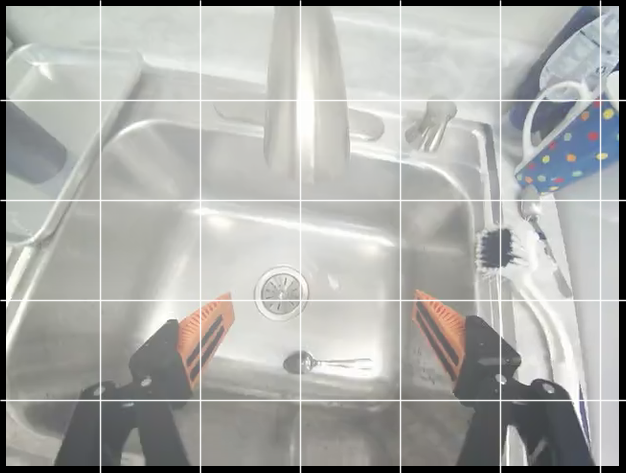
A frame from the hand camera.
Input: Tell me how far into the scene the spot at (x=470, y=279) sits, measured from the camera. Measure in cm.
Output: ~29.7 cm
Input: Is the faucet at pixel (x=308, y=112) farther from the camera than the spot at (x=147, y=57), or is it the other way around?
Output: the spot at (x=147, y=57)
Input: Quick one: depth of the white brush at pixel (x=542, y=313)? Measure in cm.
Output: ~26.4 cm
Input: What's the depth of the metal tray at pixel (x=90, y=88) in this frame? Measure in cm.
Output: ~34.4 cm
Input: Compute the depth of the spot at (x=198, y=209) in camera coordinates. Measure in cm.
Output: ~49.3 cm
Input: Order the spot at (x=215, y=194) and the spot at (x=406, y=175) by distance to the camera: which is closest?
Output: the spot at (x=406, y=175)
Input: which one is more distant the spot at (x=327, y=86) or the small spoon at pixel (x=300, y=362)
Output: the small spoon at pixel (x=300, y=362)
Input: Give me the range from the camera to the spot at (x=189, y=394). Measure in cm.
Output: ~12.2 cm
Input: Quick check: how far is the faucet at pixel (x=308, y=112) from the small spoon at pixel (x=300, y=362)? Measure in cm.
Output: ~42.5 cm
